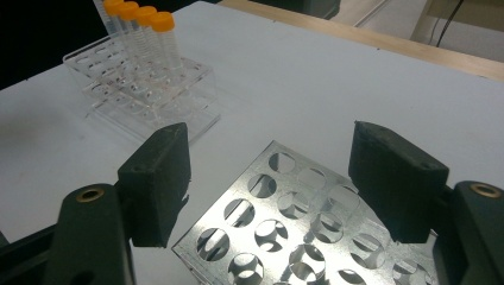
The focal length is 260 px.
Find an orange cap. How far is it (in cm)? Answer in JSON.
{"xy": [162, 19], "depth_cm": 23.2}
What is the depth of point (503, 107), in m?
0.32
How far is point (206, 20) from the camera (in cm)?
50.9
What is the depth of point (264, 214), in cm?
15.5
